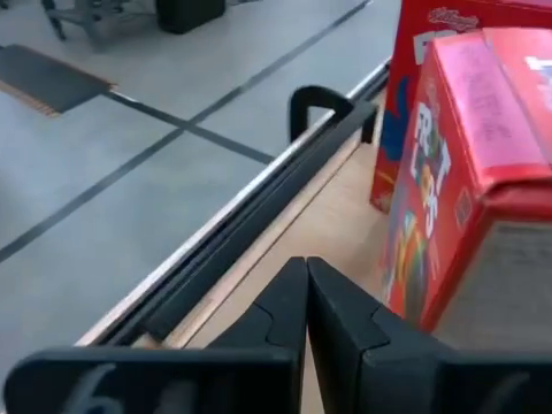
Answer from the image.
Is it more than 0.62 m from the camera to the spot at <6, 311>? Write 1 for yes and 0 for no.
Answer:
1
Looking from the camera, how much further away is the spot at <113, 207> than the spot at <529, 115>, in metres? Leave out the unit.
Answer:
1.7
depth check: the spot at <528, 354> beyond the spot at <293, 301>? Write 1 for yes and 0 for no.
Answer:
0
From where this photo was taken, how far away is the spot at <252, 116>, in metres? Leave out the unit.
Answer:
2.2
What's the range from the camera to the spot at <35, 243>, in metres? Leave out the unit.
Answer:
1.6
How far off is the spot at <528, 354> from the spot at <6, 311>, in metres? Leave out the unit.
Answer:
1.7
